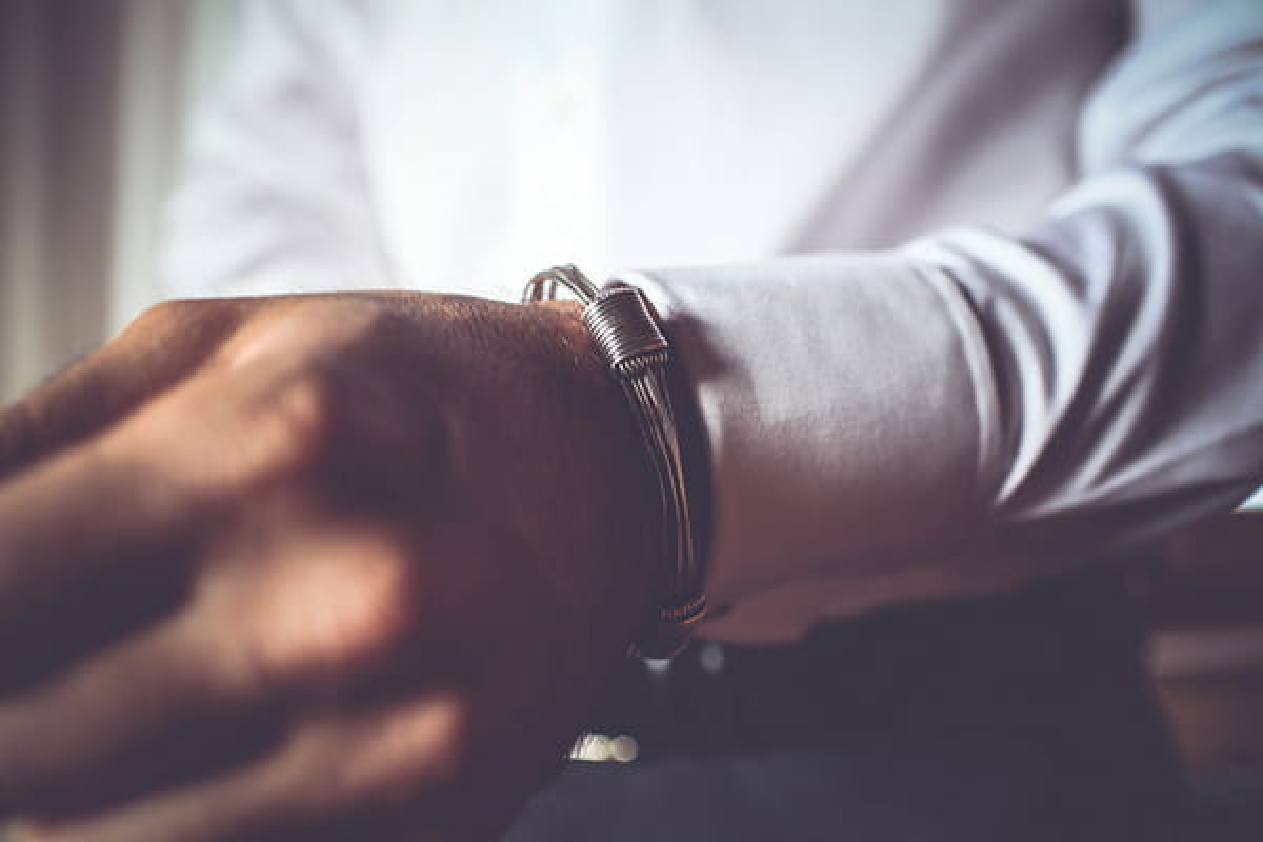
- What's the camera depth reading for the shirt cuff seen at (830, 430), in metres?
= 0.159
- From where the camera stands, is the surface at (179, 337) or the bracelet seen at (657, 430) closer?
= surface at (179, 337)
- Compare the surface at (375, 666) with the surface at (859, 531): which one is closer to the camera?
= surface at (375, 666)
